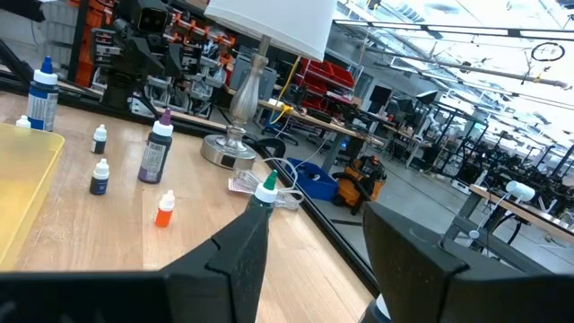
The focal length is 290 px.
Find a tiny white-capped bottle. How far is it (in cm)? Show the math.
Position in the image: (100, 134)
Endpoints: (96, 153), (102, 124)
Apparent size = √((102 − 96)² + (153 − 124)²) = 30 px
Real size ≈ 5.0 cm
Distance = focal length × real size / apparent size = 290 × 5.0 / 30 = 48.3 cm
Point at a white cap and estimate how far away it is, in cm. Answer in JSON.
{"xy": [102, 167], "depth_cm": 36.7}
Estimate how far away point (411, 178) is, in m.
4.74
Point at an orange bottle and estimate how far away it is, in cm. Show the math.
Position in the image: (168, 198)
Endpoints: (161, 226), (171, 190)
Apparent size = √((171 − 161)² + (226 − 190)²) = 37 px
Real size ≈ 4.8 cm
Distance = focal length × real size / apparent size = 290 × 4.8 / 37 = 37.6 cm
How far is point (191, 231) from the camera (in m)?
0.38
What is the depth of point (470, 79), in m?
4.61
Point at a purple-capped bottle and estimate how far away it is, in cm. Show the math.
Position in the image: (158, 144)
Endpoints: (147, 182), (169, 108)
Apparent size = √((169 − 147)² + (182 − 108)²) = 77 px
Real size ≈ 12.0 cm
Distance = focal length × real size / apparent size = 290 × 12.0 / 77 = 45.2 cm
